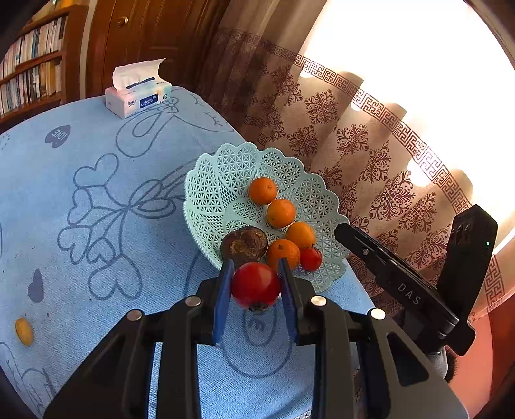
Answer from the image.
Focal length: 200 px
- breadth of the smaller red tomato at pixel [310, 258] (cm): 2.7
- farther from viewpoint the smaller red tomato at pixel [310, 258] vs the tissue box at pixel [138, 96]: tissue box
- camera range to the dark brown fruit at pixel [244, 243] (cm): 18.9
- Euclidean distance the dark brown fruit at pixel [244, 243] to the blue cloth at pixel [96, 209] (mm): 186
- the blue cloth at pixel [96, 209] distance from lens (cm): 18.4
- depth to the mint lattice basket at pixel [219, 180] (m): 0.259
